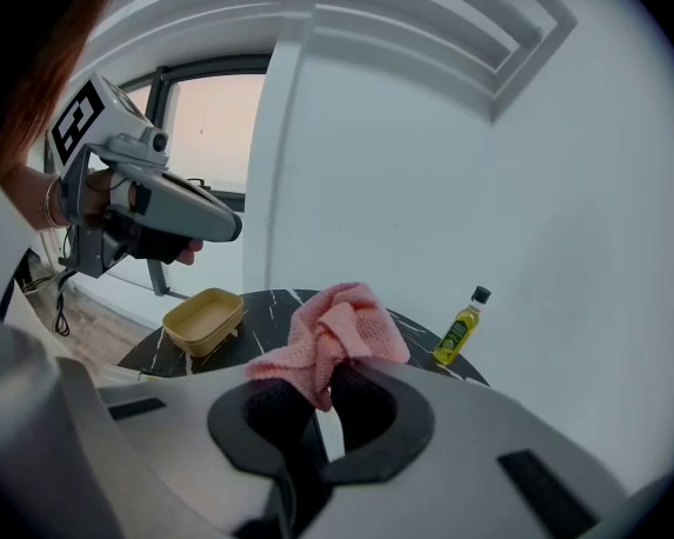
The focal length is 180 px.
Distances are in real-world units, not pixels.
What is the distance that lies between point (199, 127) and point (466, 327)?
58.95 inches

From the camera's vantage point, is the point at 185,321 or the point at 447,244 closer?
the point at 185,321

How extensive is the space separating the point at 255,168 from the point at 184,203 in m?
0.648

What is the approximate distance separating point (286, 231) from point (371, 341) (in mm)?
720

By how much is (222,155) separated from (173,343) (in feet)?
3.374

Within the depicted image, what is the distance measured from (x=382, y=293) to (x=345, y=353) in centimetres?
84.2

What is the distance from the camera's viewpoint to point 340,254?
805 millimetres

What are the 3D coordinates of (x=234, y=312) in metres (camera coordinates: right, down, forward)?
(-0.216, 0.092, 0.339)

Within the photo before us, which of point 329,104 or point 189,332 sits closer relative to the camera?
point 189,332

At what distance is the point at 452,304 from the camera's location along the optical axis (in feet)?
2.612

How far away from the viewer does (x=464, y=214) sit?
75.0 cm

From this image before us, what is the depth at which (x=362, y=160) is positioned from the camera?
0.650 metres

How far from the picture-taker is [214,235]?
118mm

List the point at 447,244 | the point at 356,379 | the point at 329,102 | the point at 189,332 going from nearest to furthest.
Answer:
the point at 356,379 < the point at 189,332 < the point at 329,102 < the point at 447,244

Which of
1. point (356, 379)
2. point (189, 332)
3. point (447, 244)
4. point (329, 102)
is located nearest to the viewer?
point (356, 379)

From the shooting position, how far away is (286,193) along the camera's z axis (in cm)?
68.7

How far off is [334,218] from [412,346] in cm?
56.3

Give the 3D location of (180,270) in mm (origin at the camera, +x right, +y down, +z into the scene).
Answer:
(-1172, 11, 1067)

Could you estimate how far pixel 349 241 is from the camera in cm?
78.3

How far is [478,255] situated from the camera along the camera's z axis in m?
0.685

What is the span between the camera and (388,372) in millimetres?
78

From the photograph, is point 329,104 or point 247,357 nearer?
point 247,357

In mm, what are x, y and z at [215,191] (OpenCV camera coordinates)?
(-710, -460, 864)
